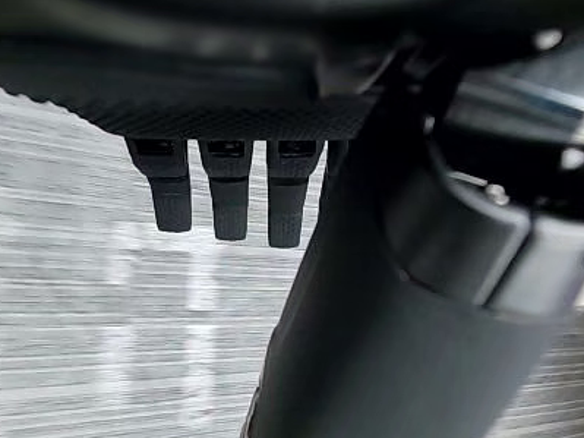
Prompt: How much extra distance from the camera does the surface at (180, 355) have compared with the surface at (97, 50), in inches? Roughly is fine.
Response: 21

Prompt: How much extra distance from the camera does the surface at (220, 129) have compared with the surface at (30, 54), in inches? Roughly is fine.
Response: 1

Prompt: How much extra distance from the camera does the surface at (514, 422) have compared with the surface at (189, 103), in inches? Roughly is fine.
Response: 32

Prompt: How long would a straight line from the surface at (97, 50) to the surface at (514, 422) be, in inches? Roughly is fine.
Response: 41

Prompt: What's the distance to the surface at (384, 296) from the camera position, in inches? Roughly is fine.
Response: 2

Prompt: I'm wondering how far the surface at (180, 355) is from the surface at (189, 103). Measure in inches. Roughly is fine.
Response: 23

